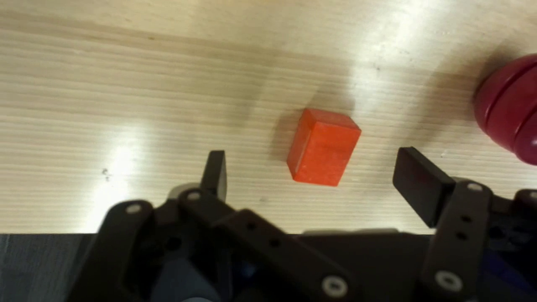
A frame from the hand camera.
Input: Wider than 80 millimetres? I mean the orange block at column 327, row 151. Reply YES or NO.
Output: NO.
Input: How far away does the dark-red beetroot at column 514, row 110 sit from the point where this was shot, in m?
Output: Around 0.166 metres.
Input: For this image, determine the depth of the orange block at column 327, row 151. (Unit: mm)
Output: That's 180 millimetres.
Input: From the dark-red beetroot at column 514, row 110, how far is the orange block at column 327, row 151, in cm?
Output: About 10.1 centimetres.
